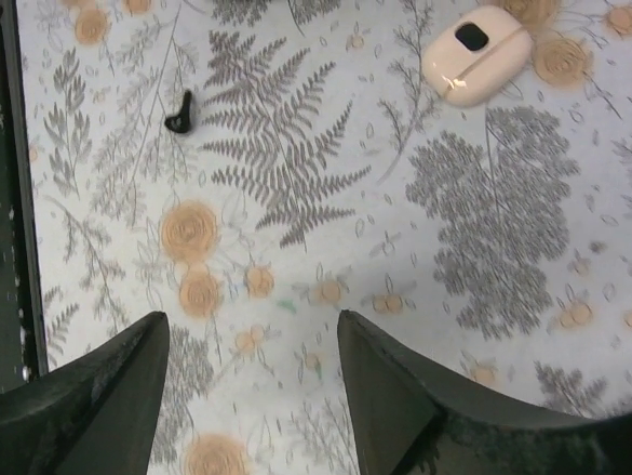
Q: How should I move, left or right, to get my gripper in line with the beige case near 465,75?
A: I'd say right.
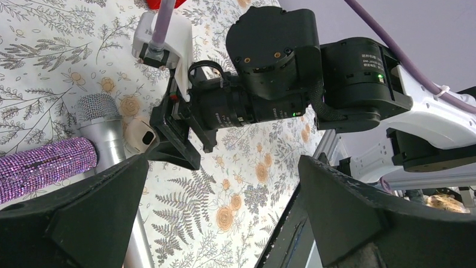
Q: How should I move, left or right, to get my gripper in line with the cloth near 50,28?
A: I'd say left.
